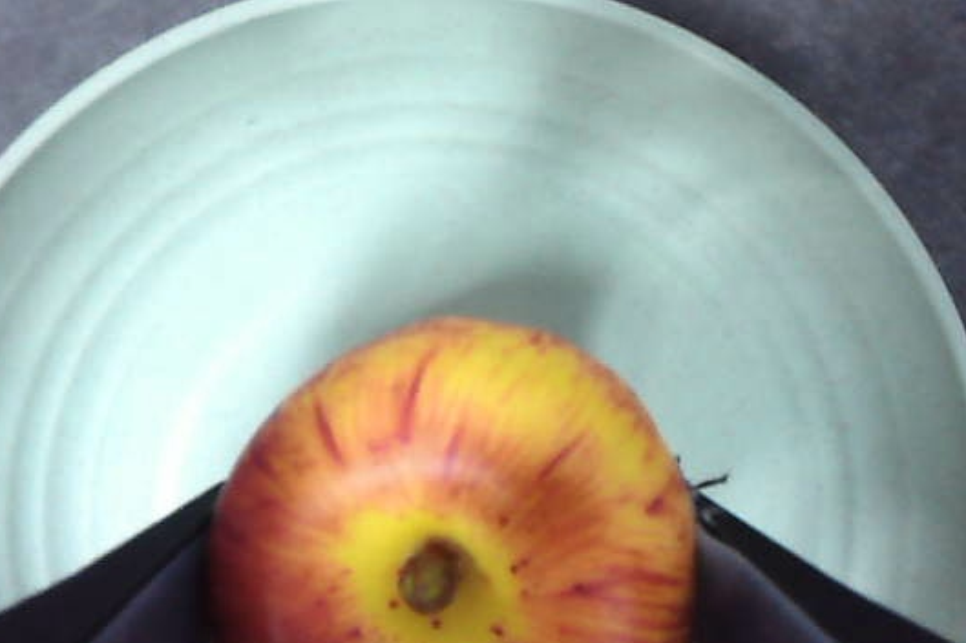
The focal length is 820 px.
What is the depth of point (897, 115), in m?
0.17
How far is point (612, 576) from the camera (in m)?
0.10
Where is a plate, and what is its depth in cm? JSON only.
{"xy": [408, 185], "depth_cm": 16.2}
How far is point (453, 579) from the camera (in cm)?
10.0
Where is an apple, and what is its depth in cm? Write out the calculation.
Location: (453, 587)
Opposite edges: (210, 552), (693, 552)
Span in the image = 693 - 210 = 483 px
Physical span: about 6.3 cm
Depth = focal length * physical span / span in the image = 820 * 6.3 / 483 = 10.7 cm
